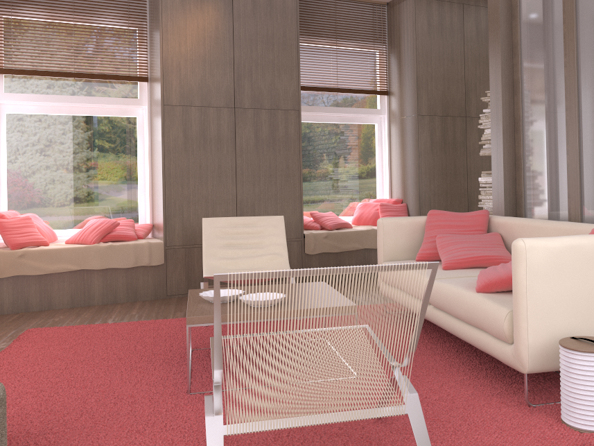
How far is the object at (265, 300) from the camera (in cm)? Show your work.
Opposite edges: (239, 299), (285, 297)
Actual size ~ 24.3 cm
Size in pixels = sqrt((285 - 239)**2 + (299 - 297)**2) = 46 px
Focal length ~ 610 px
Distance from the camera = focal length * actual size / size in pixels = 610 * 24.3 / 46 = 322.2 cm
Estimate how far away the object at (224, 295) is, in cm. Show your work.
Opposite edges: (199, 293), (243, 293)
Actual size ~ 24.2 cm
Size in pixels = 243 - 199 = 44 px
Distance from the camera = focal length * actual size / size in pixels = 610 * 24.2 / 44 = 335.5 cm
